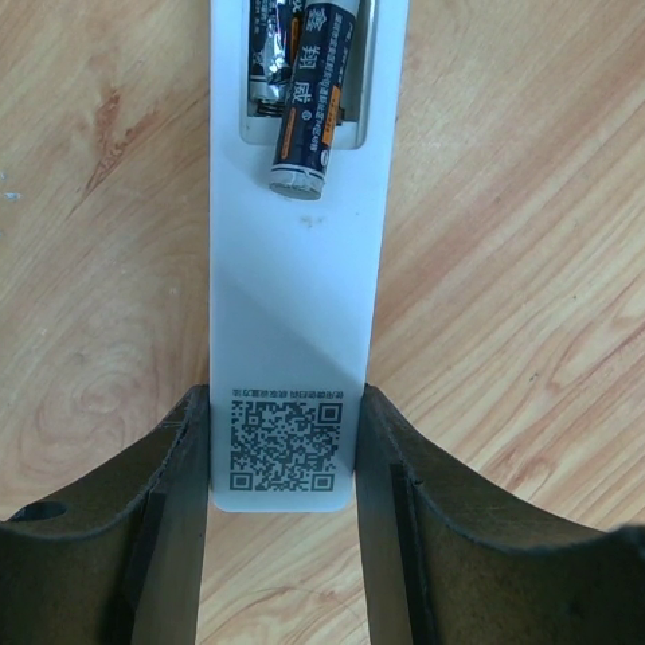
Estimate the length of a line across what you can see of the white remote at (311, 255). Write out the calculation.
Physical size ≈ 3.4 cm
Edges: (212, 255), (378, 256)
Size in pixels = √((378 - 212)² + (256 - 255)²) = 166 px
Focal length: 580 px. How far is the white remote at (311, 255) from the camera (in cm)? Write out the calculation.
Distance from the camera = focal length · physical size / size in pixels = 580 · 3.4 / 166 = 11.9 cm
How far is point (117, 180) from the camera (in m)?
0.133
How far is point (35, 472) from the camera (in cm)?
15.6
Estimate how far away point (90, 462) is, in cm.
15.6
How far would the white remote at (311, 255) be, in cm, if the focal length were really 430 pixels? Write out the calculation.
Distance from the camera = focal length · physical size / size in pixels = 430 · 3.4 / 166 = 8.8 cm
